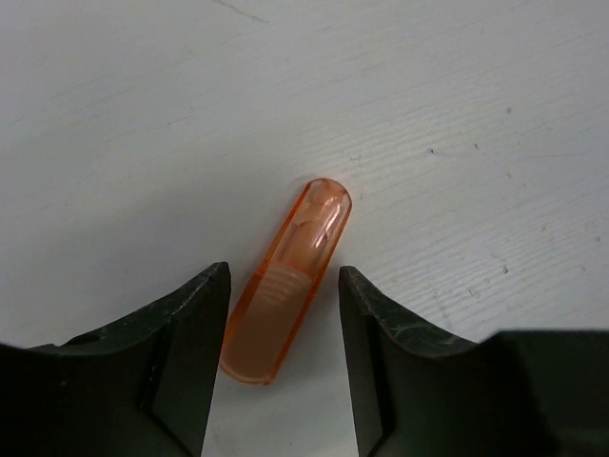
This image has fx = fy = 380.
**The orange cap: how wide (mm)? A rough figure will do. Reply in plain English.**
The true width of the orange cap is 25 millimeters.

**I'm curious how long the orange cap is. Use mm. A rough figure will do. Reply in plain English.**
The maximum extent of the orange cap is roughly 87 millimeters.

